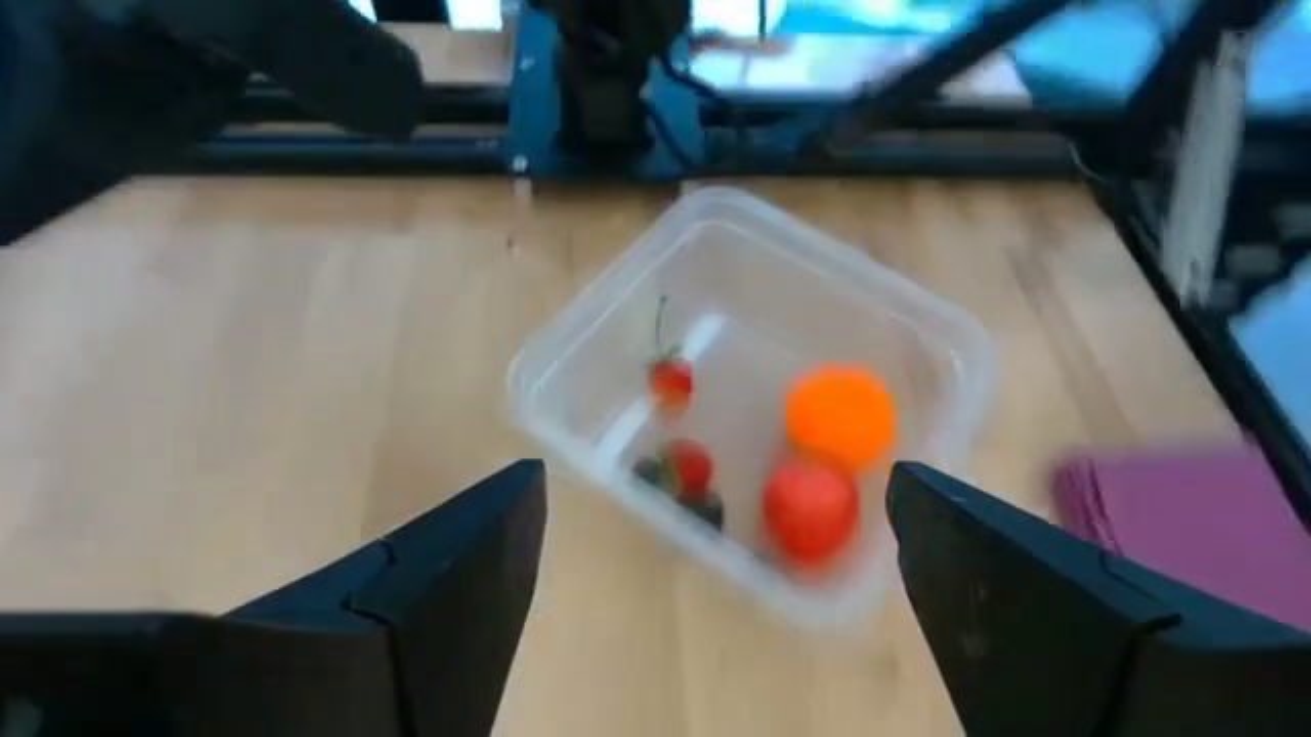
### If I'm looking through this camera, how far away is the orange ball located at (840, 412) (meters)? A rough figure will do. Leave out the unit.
0.30

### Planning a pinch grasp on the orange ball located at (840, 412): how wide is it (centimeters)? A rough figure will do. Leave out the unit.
5

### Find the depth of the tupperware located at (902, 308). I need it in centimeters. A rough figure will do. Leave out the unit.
31

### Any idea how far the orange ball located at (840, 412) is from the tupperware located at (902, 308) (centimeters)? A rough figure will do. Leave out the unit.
6

